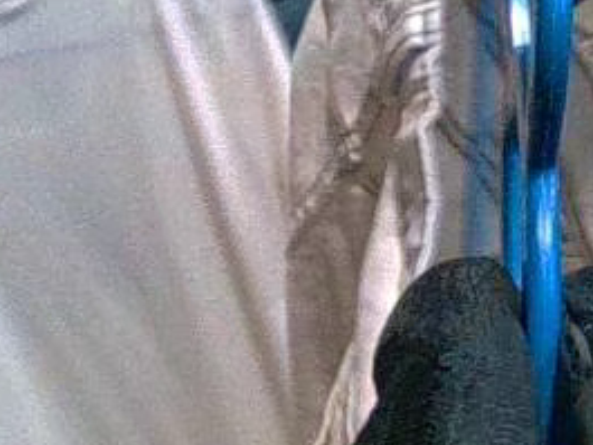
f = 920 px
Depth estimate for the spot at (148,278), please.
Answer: 729 millimeters
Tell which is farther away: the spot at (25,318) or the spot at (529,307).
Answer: The spot at (25,318)
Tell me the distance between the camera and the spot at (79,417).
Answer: 797 millimeters
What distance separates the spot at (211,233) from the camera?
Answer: 708 millimeters
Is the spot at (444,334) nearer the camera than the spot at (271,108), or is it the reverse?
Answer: The spot at (444,334)
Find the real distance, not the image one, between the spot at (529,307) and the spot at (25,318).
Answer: 713 millimeters
